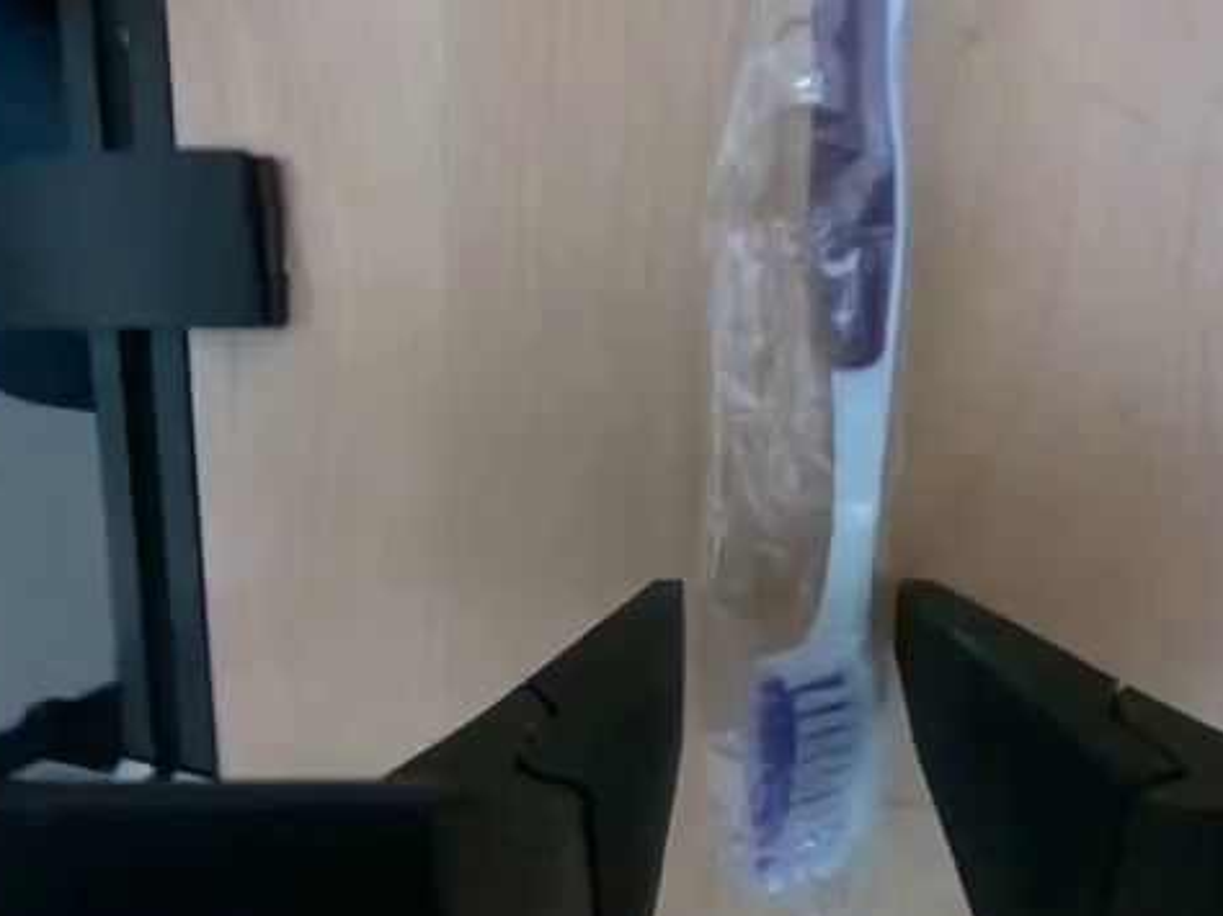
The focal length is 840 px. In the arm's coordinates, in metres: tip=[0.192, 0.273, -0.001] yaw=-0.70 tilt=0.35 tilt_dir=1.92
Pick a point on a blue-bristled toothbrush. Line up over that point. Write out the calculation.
Blue-bristled toothbrush: pixel (814, 772)
Going straight down, the gripper lands at: (791, 610)
Error right in the image: about 0.005 m
Error up in the image: about -0.017 m
Image right, in the arm's axes = (cos(yaw), sin(yaw)) = (cos(-0.70), sin(-0.70)) = (0.765, -0.644)
Image up, in the arm's axes = (-sin(yaw), cos(yaw)) = (0.644, 0.765)
Move = error right * image right + error up * image up = 0.005 * (0.765, -0.644) + (-0.017) * (0.644, 0.765) = (-0.007, -0.016) m
Target = tip + move = (0.192, 0.273) + (-0.007, -0.016) = (0.185, 0.257) m
Length of the move = sqrt((-0.007)^2 + (-0.016)^2) = 0.017 m
Lined up before the move (within 0.02 m)? 0.017 < 0.02, so yes
